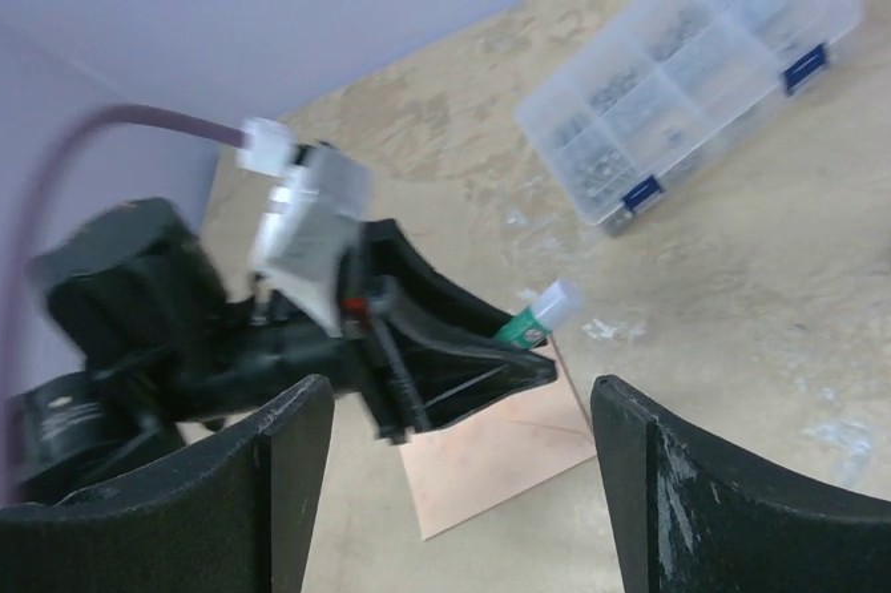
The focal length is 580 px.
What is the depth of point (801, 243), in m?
0.351
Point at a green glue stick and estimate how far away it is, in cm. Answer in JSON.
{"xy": [541, 318], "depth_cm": 30.9}
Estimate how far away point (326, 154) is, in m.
0.230
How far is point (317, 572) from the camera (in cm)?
50.6
